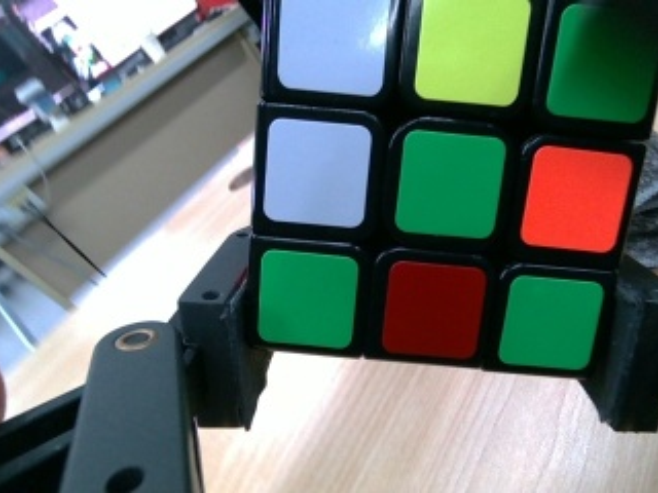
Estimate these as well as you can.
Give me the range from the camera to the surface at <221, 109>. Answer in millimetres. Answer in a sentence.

That's 1684mm.

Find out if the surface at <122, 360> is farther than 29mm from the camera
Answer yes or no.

Yes.

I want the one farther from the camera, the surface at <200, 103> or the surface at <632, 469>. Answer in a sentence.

The surface at <200, 103> is further away.

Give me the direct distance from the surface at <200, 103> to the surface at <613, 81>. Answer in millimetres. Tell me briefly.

About 1716mm, straight-line.

